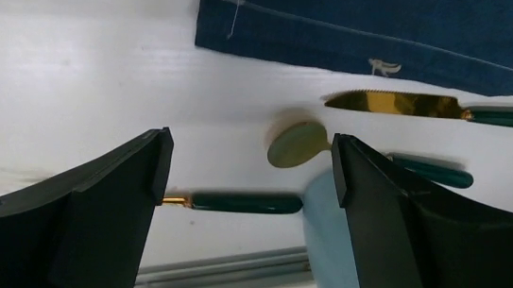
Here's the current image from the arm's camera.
The side offset from the fingertips to the knife seen at <406, 104> works out to 4 in to the right.
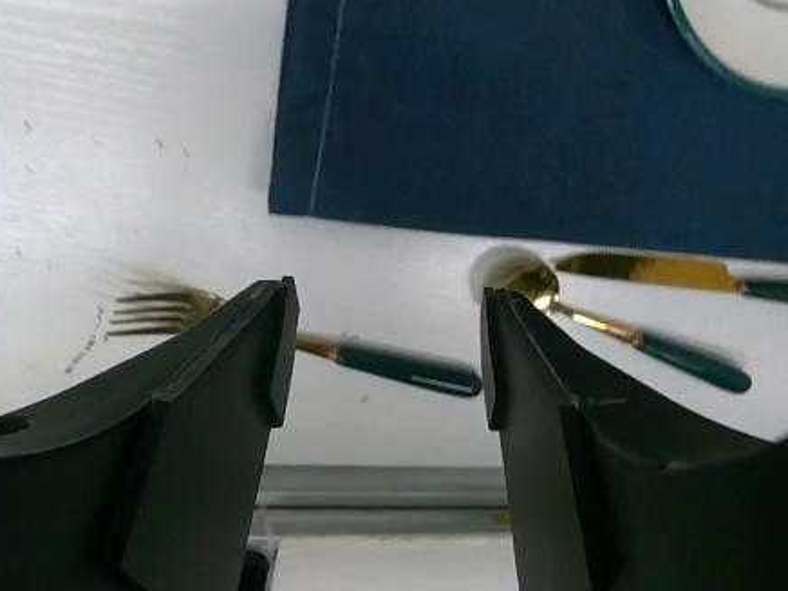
The side offset from the fingertips to the knife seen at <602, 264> works out to 4 in to the right.
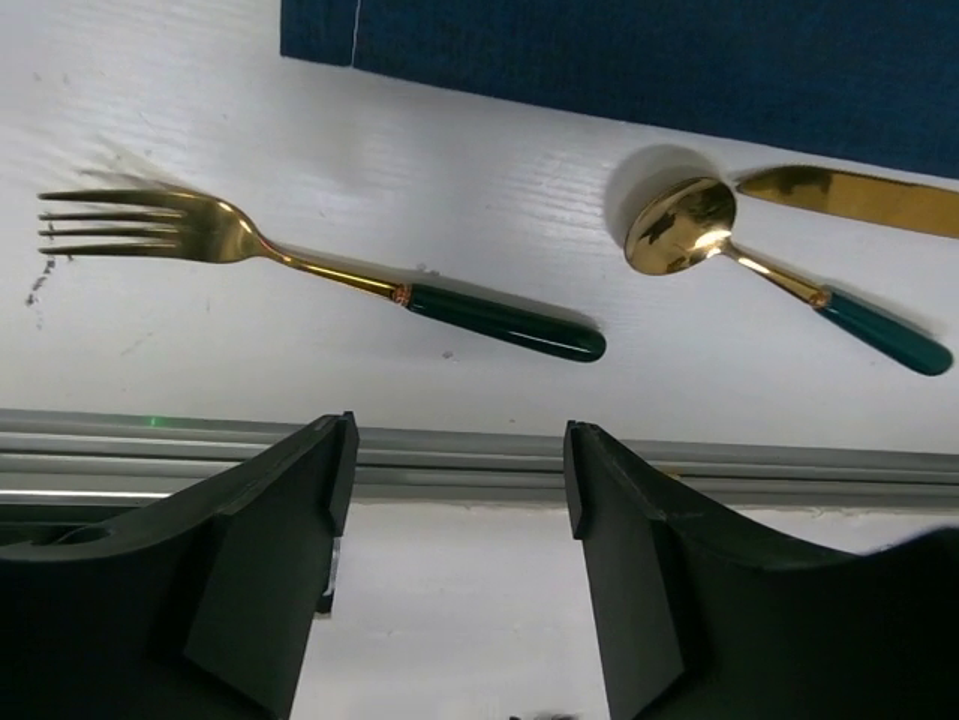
The side offset from the fingertips to the fork works out to 4 in to the left.
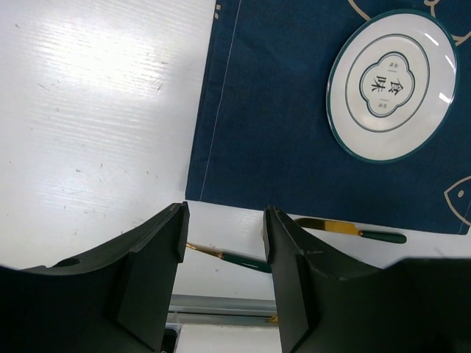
The side offset from the fingertips to the plate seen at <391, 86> works out to 8 in to the right.
